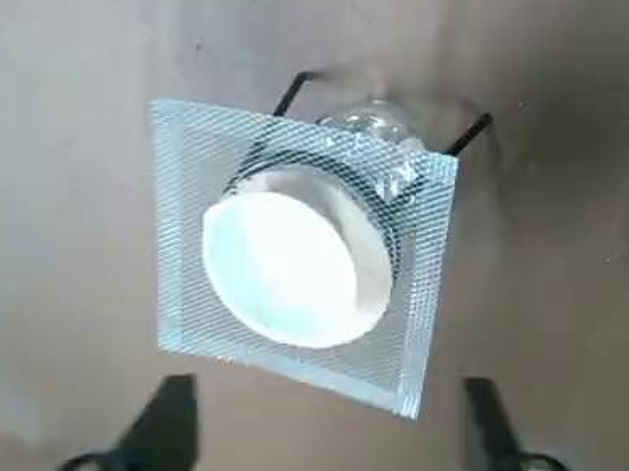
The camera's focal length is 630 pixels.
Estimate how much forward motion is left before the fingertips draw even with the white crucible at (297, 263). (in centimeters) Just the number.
9.0
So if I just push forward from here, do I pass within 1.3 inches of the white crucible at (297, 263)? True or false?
True.
